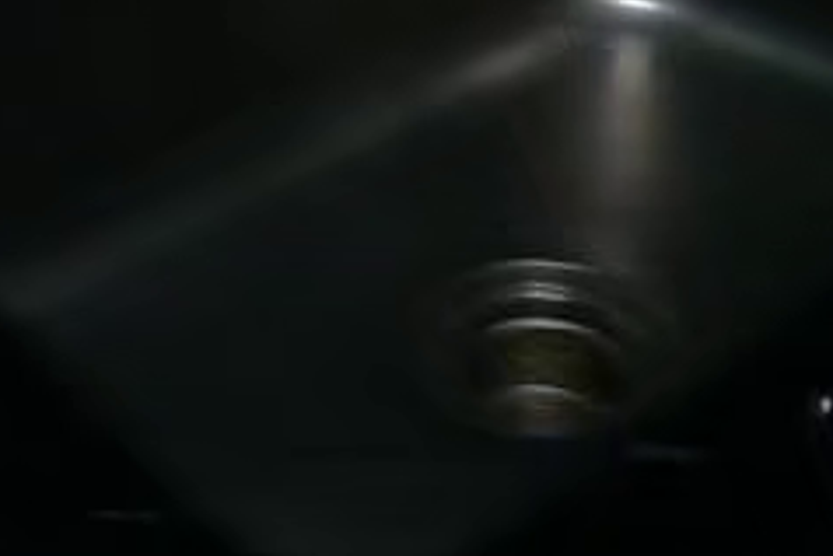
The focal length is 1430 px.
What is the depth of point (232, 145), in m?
0.65
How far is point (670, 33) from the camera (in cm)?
71.6
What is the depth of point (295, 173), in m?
0.66
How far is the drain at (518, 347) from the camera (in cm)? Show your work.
Physical span ≈ 9.2 cm
Edges: (432, 347), (656, 347)
Apparent span = 656 - 432 = 224 px
Distance = focal length · physical span / apparent span = 1430 · 9.2 / 224 = 58.7 cm
